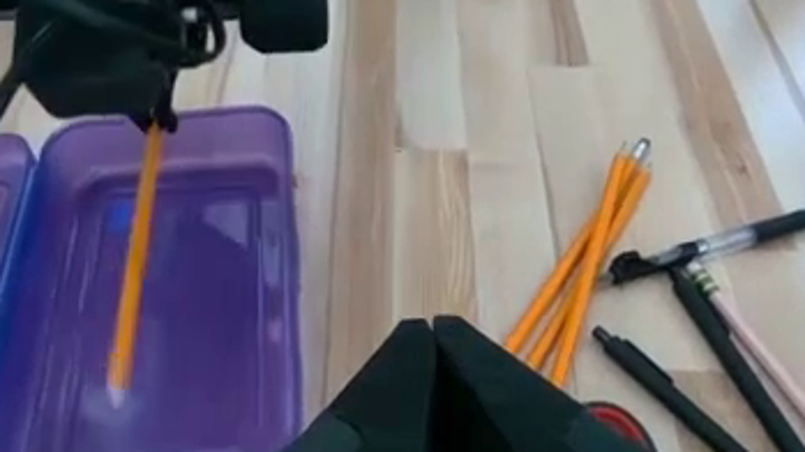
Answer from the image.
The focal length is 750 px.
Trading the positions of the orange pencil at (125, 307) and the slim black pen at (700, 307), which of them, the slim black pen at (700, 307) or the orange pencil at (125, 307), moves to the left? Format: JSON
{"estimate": "the slim black pen"}

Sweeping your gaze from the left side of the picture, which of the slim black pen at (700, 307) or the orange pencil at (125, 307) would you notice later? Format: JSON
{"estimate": "the slim black pen"}

